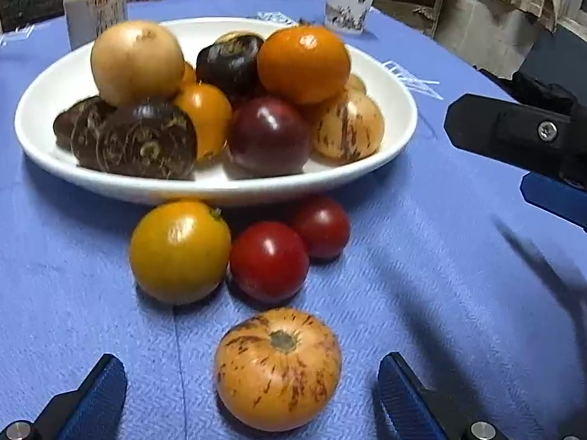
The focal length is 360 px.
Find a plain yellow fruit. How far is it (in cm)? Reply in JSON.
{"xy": [181, 244], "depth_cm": 11.6}
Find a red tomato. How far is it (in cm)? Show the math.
Position in the image: (268, 262)
Endpoints: (240, 234), (297, 290)
Size in pixels = sqrt((297 - 240)**2 + (290 - 234)**2) = 80 px
Physical size ~ 2.9 cm
Depth = focal length * physical size / size in pixels = 360 * 2.9 / 80 = 13.1 cm
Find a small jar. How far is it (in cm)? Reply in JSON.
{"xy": [94, 1], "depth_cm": 24.3}
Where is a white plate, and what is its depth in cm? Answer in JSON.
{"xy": [65, 82], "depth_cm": 21.1}
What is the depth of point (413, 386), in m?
0.09
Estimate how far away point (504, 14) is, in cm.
94.8
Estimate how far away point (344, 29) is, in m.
0.38
